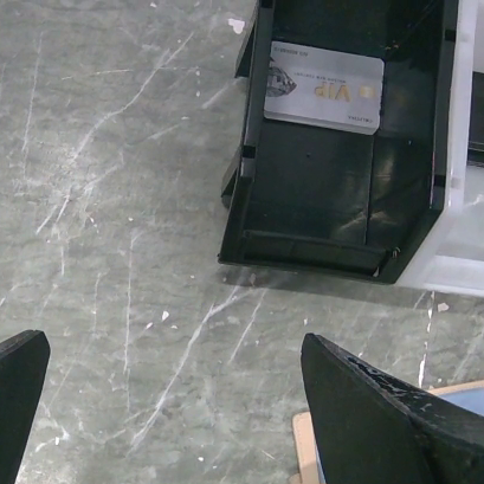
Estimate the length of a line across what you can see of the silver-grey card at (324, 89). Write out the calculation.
Real span ≈ 5.6 cm
Edge pixels: (318, 125), (331, 50)
Apparent span = √((331 - 318)² + (125 - 50)²) = 76 px
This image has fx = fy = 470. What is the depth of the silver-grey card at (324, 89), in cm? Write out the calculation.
Depth = focal length · real span / apparent span = 470 · 5.6 / 76 = 34.6 cm
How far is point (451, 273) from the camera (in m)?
0.30
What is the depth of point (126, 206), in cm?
32.8
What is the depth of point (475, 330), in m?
0.34
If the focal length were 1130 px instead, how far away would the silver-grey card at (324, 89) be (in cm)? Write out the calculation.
Depth = focal length · real span / apparent span = 1130 · 5.6 / 76 = 83.3 cm
